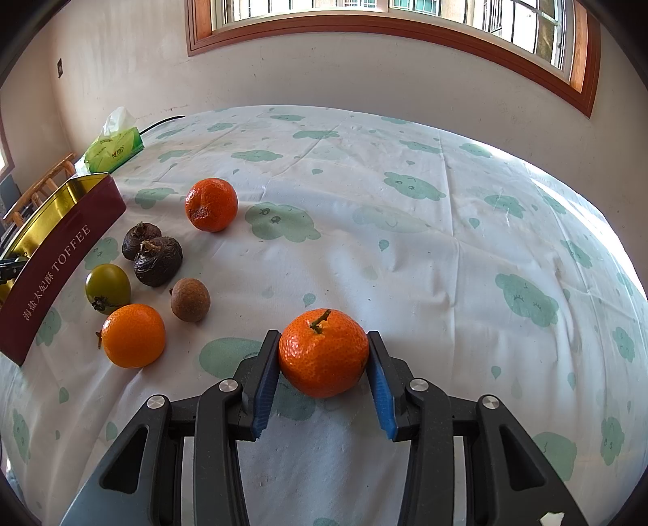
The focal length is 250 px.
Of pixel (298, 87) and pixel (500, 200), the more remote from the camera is pixel (298, 87).
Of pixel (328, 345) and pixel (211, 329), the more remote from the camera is pixel (211, 329).
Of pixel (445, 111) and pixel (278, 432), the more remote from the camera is pixel (445, 111).
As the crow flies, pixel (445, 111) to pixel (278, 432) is 0.86 m.
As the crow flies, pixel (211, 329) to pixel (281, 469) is 0.09 m.
